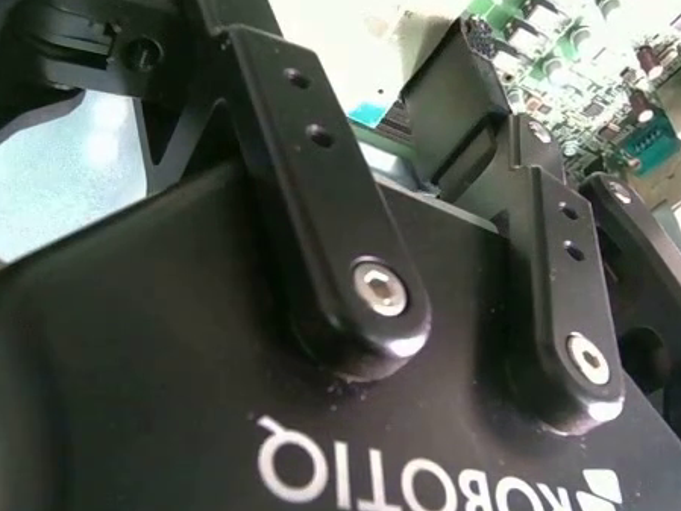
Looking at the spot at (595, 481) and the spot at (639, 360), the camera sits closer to the spot at (595, 481).
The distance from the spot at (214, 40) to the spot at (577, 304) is 7.2 cm.
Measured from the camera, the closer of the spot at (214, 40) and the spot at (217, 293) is the spot at (217, 293).
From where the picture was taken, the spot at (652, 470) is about 8.7 cm away.
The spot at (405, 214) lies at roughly 9.7 cm from the camera.
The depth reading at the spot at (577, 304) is 9.1 cm.
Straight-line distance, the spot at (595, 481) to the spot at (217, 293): 5.7 cm.
